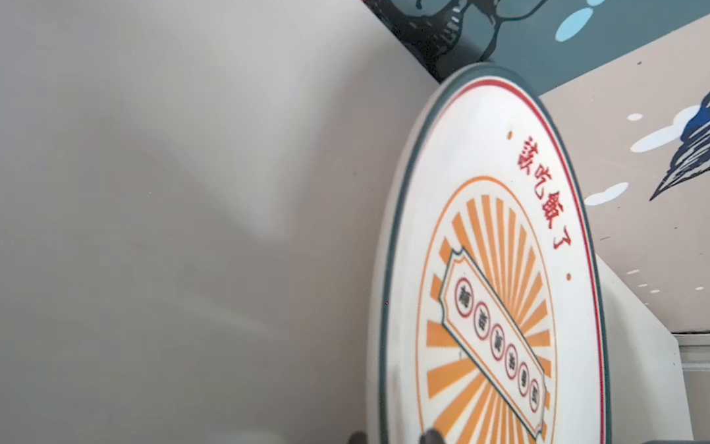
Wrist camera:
**How far away does point 181,202 sit from the point where this was shot?**
8.5 cm

**Distance, point 531,215 to point 181,202?**
14.0 cm

**Camera distance of point 600,333?**
20.8 cm

**So which is further, point 531,215 or point 676,390?**
Point 676,390

**How far is point 129,378 from me, looking through this camera?**
7.5 cm

**So how much further back is point 685,9 than point 266,282, then?**
5.5 cm

